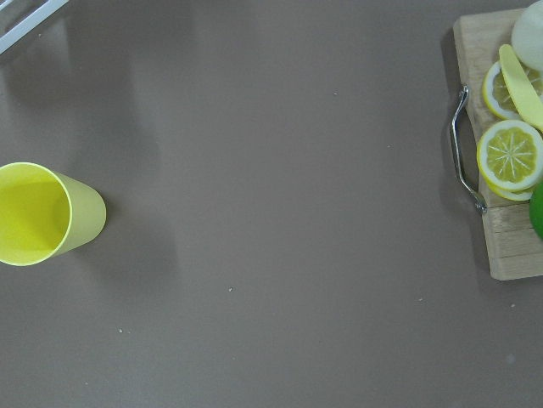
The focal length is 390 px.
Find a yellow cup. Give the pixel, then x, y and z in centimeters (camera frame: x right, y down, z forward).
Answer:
(41, 212), at (-20.7, 0.6, 35.5)

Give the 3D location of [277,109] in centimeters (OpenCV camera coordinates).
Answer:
(0.6, -9.1, 36.9)

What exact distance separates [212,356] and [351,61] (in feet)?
0.993

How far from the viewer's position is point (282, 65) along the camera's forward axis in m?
0.371

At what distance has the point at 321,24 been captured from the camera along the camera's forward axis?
37.1 centimetres

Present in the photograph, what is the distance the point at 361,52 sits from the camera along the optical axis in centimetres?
37.0

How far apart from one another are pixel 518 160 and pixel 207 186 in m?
0.271

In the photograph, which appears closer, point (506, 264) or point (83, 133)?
point (506, 264)

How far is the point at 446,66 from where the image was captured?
367 mm

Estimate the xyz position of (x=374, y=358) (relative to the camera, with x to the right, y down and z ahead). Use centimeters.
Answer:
(9.4, 13.9, 36.1)

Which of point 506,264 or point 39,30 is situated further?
point 39,30

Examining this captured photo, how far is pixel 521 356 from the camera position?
0.358 m

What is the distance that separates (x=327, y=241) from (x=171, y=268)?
0.480 feet

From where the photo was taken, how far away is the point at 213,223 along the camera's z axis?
368mm

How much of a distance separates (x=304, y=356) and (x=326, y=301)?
0.054 metres

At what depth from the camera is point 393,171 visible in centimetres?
36.5

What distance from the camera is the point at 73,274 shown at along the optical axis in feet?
1.210
